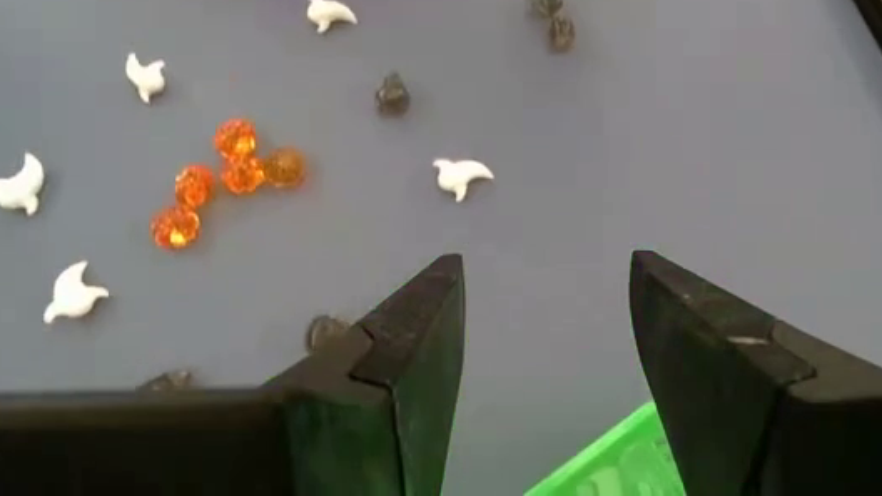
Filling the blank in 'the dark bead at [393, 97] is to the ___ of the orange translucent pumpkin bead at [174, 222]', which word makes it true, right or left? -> Right
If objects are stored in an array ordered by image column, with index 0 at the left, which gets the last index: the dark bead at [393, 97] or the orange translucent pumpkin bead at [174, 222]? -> The dark bead
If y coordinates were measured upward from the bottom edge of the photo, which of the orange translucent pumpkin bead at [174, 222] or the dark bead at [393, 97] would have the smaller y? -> The orange translucent pumpkin bead
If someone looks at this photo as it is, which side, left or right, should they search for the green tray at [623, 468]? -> Right
